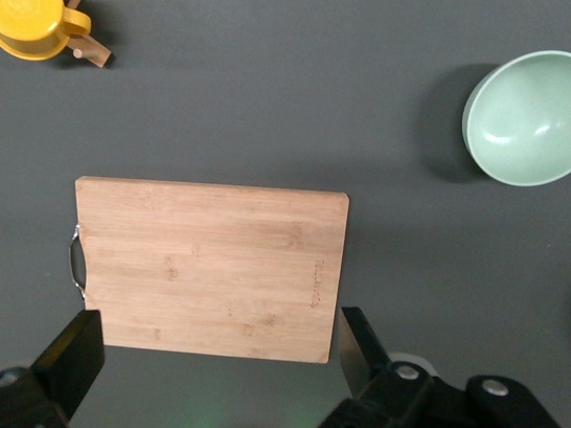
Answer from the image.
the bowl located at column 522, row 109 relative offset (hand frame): right 0.31 m / up 0.12 m / forward 0.29 m
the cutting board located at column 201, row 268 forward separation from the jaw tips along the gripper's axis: 0.34 m
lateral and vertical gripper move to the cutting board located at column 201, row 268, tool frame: left 0.05 m / down 0.08 m
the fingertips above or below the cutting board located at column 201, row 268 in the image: below
